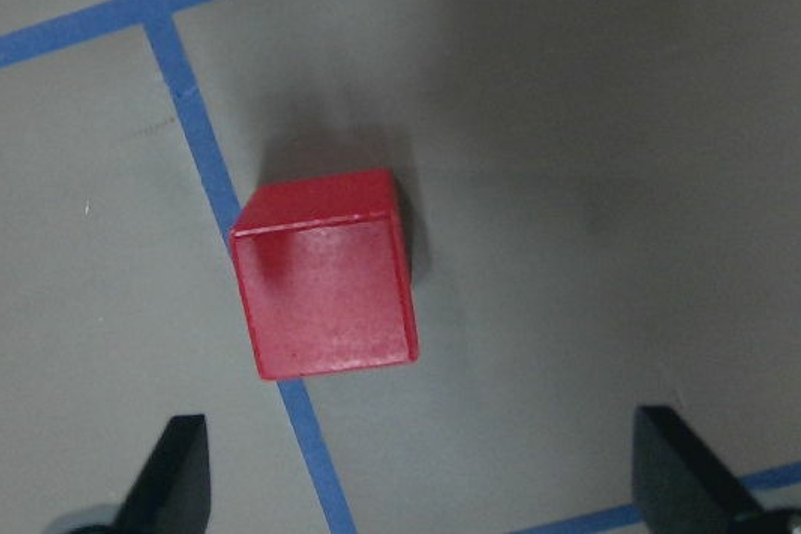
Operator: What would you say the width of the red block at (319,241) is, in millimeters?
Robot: Just about 48 mm.
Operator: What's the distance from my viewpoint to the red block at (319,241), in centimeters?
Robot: Its depth is about 19.8 cm.
